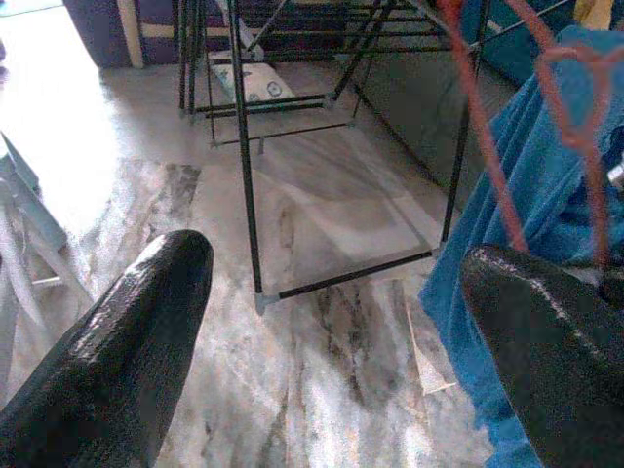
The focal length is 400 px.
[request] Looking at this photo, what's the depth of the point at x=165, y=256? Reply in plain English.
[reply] It's 79 mm away.
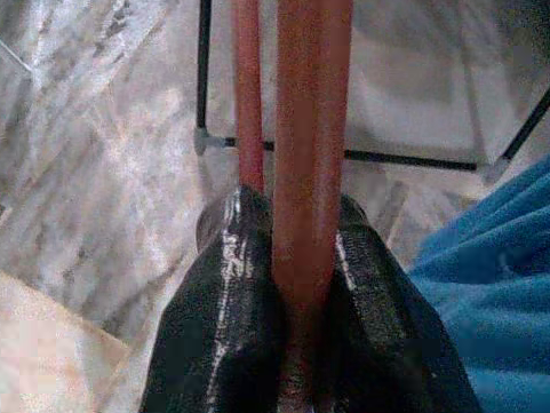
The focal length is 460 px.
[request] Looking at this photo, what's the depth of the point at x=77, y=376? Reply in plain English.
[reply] It's 699 mm away.
